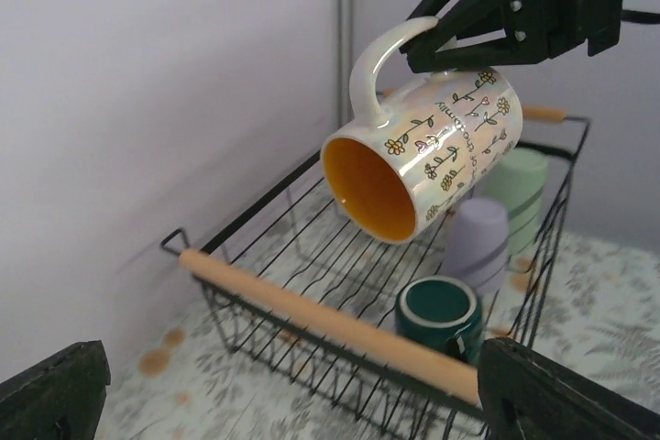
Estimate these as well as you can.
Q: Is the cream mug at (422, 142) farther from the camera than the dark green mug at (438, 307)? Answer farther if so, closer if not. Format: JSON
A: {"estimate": "closer"}
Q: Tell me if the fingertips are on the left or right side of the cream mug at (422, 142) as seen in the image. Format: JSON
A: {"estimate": "left"}
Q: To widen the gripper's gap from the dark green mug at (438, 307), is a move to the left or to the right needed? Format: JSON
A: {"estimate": "left"}
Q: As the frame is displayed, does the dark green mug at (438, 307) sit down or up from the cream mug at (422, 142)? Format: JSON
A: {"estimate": "down"}
